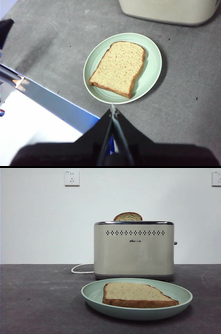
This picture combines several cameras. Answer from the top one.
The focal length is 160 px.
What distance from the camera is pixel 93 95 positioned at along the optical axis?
37.6cm

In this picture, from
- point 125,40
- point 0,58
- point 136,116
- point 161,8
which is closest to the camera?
point 136,116

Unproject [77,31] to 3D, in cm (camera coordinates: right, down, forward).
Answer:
(-12.0, -16.9, 51.8)

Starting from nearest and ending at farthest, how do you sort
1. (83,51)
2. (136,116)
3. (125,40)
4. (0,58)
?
(136,116), (125,40), (83,51), (0,58)

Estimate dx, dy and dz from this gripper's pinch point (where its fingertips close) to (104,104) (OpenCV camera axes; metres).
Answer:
(-0.021, 0.028, 0.247)

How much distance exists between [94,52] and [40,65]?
0.663ft

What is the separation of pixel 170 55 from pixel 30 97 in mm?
410

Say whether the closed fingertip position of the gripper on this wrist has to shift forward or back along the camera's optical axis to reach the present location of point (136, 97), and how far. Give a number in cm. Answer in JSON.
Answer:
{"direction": "forward", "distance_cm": 20.9}

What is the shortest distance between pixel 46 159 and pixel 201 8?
38.5 centimetres

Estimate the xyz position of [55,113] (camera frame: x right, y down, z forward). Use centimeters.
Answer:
(-15.3, 8.3, 41.6)

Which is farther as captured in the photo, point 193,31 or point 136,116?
point 193,31

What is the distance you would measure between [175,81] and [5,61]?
59.3 cm

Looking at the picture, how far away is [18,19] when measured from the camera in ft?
2.200

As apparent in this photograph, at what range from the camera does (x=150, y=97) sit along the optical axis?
349mm

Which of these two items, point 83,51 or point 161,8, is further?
point 83,51

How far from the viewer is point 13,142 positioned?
0.417m

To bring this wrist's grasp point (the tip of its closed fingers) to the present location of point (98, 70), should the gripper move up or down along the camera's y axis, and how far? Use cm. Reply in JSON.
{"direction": "up", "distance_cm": 5.6}

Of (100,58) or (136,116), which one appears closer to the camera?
(136,116)

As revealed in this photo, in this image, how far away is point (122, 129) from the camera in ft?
0.307

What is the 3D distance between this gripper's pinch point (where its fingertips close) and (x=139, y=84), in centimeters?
24.3

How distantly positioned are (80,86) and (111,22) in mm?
223

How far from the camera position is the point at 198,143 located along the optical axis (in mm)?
285

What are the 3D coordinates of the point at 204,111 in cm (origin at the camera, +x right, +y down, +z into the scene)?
(17.6, 5.6, 30.2)

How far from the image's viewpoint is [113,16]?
1.609ft

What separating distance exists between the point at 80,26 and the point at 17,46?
10.46 inches

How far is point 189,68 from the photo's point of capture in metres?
0.345

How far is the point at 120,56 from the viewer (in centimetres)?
39.5
